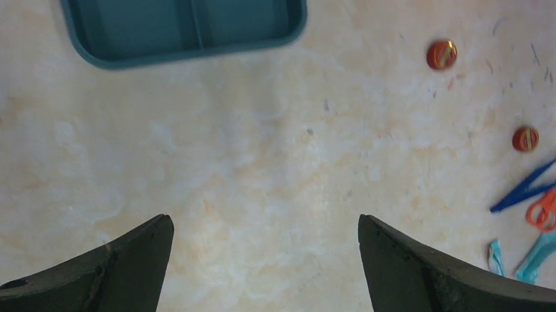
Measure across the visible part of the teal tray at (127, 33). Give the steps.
Actual span ~ 15.9 cm
Opposite edges: (70, 34), (299, 34)
Span in pixels = 299 - 70 = 229 px
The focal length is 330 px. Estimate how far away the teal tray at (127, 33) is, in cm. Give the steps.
Depth = focal length * actual span / span in pixels = 330 * 15.9 / 229 = 22.9 cm
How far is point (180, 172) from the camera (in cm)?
25.4
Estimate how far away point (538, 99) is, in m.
0.328
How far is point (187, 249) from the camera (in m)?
0.266
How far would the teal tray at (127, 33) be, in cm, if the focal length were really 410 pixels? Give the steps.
Depth = focal length * actual span / span in pixels = 410 * 15.9 / 229 = 28.5 cm
